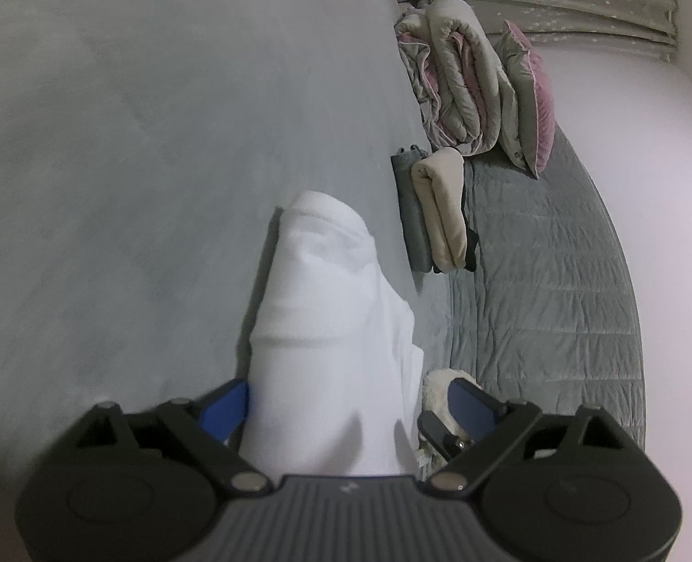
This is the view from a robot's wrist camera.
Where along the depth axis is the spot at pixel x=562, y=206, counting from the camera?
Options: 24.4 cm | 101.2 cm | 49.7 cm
101.2 cm

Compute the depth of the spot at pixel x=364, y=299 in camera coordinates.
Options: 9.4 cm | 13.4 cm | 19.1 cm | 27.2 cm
19.1 cm

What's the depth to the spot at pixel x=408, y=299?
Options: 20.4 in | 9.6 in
20.4 in

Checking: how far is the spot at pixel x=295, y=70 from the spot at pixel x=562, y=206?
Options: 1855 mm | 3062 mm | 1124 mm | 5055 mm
1124 mm

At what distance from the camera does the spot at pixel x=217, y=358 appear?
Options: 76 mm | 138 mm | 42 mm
138 mm

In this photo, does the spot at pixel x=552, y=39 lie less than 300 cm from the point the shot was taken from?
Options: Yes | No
Yes

